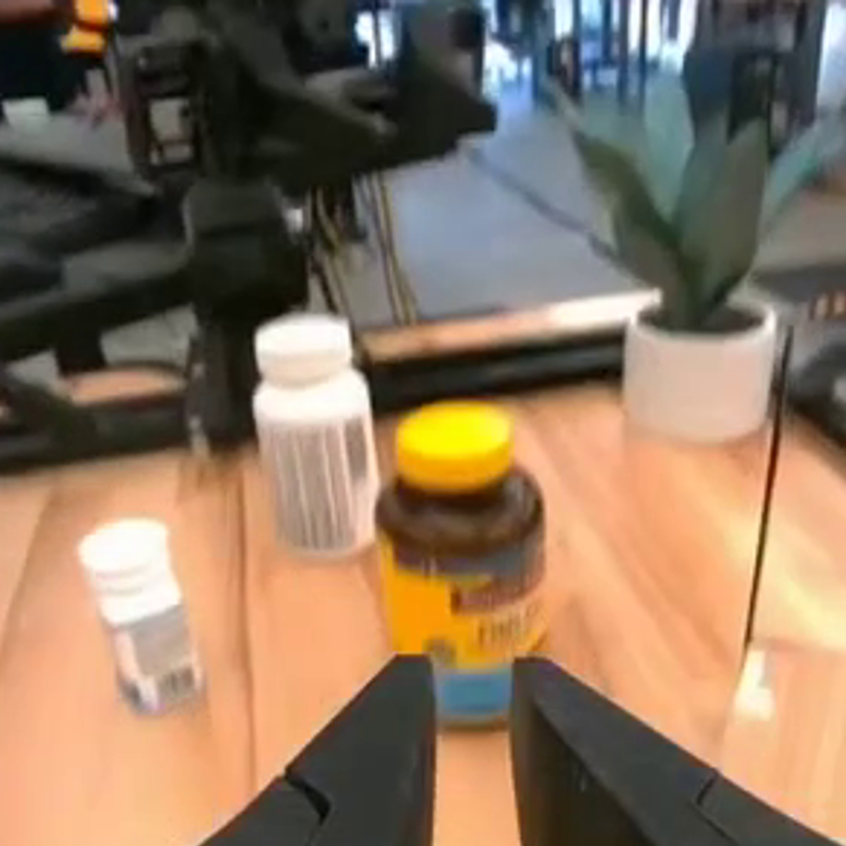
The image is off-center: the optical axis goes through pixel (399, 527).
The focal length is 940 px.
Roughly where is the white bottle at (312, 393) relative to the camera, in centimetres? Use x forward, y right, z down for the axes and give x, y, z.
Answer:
(50.4, -4.3, -7.3)
